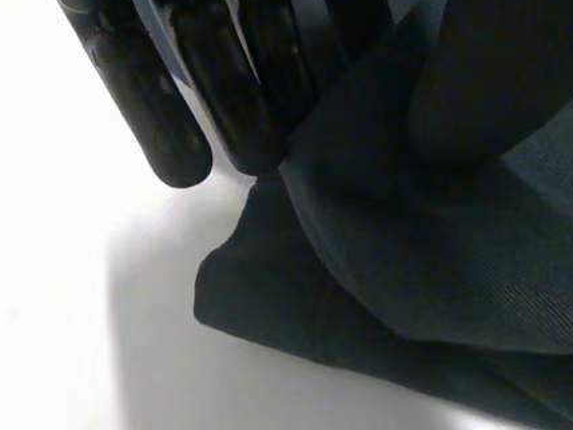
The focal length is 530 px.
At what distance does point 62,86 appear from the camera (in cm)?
32.2

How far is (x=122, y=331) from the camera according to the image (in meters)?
0.229

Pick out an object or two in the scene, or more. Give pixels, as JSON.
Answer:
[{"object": "garment", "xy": [536, 281]}]

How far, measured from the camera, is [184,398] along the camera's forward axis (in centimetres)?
21.2

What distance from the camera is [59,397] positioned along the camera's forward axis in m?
0.219

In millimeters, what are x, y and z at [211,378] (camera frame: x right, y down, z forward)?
(-29, 65, 215)

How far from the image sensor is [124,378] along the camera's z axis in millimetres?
219

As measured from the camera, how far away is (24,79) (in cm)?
33.7

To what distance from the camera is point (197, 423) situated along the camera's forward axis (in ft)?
0.679

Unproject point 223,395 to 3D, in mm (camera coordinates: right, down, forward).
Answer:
(-24, 70, 211)

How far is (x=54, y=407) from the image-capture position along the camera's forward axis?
0.217m
